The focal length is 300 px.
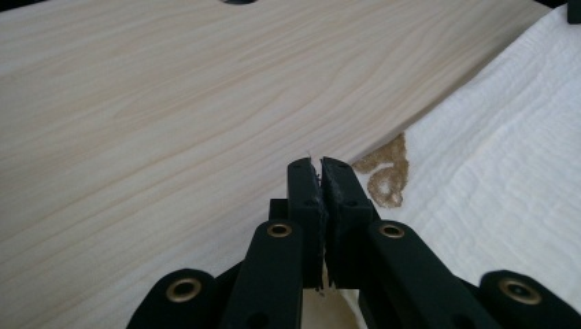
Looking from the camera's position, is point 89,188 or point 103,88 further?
point 103,88

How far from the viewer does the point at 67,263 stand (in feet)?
0.47

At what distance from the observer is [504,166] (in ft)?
0.61

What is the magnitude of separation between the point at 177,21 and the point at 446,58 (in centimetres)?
23.6

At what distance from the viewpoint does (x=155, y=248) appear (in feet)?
0.49

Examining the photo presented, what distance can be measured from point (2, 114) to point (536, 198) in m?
0.34

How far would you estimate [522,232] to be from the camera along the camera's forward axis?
0.16m

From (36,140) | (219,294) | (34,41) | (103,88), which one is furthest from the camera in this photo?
(34,41)

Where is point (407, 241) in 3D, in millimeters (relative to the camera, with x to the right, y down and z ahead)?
(27, 18, 69)

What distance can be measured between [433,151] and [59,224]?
0.22 metres

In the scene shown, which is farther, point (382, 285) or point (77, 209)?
point (77, 209)

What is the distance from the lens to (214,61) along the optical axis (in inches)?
9.26

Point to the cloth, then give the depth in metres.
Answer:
(495, 156), 0.190 metres

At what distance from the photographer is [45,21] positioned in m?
0.26

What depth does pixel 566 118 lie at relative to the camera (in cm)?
21.2

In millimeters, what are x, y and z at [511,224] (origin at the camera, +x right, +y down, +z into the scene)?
(123, 33, 165)

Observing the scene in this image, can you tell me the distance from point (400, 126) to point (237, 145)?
4.35 inches

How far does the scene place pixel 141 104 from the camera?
8.09 inches
